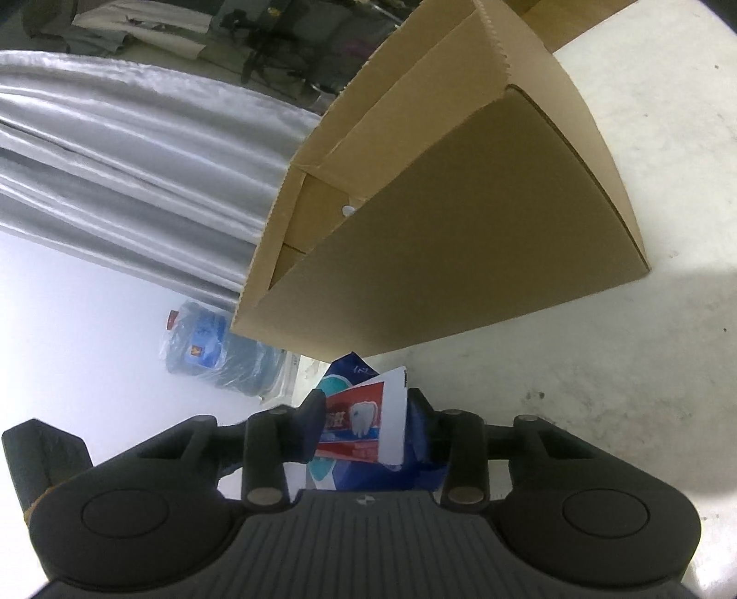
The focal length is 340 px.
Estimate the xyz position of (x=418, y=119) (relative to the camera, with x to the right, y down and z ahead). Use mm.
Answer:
(44, -186, 295)

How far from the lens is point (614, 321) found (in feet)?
0.378

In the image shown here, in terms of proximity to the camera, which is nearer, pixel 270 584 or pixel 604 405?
pixel 270 584

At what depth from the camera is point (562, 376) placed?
129mm

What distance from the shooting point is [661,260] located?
10.1 cm

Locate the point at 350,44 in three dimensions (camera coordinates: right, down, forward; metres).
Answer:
(-0.077, -0.971, 0.975)

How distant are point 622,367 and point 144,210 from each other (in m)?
0.838

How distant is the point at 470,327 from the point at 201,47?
1694 millimetres

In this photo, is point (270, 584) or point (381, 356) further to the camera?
point (381, 356)

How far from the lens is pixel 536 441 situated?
2.86 inches

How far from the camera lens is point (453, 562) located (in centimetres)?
4.1

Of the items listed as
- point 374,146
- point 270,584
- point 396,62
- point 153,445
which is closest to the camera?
point 270,584

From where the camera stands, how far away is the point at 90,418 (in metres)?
0.777

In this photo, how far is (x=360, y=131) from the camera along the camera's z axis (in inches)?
12.77

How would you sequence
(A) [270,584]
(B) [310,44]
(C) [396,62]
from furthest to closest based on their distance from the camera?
1. (B) [310,44]
2. (C) [396,62]
3. (A) [270,584]

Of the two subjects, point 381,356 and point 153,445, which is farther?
point 381,356

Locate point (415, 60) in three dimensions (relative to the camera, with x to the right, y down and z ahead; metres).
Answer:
(0.037, -0.217, 0.238)

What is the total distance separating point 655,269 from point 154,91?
0.822 metres

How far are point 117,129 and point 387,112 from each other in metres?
0.599

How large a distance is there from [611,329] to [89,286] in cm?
121.2

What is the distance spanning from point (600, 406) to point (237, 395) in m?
1.178

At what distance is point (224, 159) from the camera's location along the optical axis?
60.5 centimetres

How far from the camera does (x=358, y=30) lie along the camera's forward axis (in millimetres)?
930
